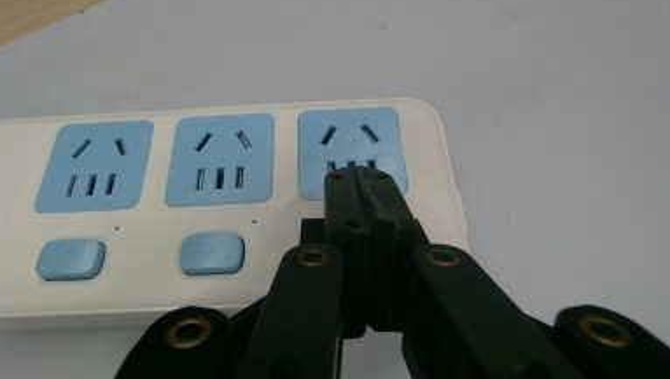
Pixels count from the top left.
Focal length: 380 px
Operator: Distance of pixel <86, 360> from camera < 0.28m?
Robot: Yes.
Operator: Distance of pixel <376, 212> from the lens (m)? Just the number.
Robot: 0.082
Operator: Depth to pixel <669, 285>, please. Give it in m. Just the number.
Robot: 0.129
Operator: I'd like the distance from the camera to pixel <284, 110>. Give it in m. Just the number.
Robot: 0.132
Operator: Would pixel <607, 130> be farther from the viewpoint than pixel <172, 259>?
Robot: Yes.
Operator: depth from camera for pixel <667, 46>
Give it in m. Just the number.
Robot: 0.178
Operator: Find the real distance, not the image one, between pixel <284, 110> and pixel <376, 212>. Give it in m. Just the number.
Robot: 0.065
